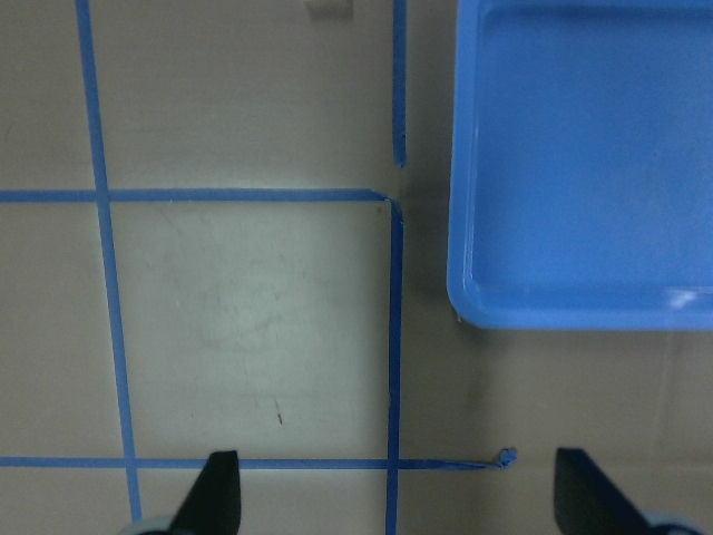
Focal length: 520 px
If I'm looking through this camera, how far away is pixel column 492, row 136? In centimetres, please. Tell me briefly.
It's about 40.8 cm away.
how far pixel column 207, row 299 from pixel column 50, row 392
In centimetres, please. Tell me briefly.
Just about 16.9 cm.
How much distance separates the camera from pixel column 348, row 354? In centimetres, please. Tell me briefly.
45.0 cm or so.
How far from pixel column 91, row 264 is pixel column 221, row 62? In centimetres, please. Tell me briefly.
Roughly 19.8 cm.
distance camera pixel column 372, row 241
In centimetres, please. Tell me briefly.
Pixel column 372, row 241 sits about 42.8 cm away.
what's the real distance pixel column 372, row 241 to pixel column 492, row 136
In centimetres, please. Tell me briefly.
Close to 12.7 cm.
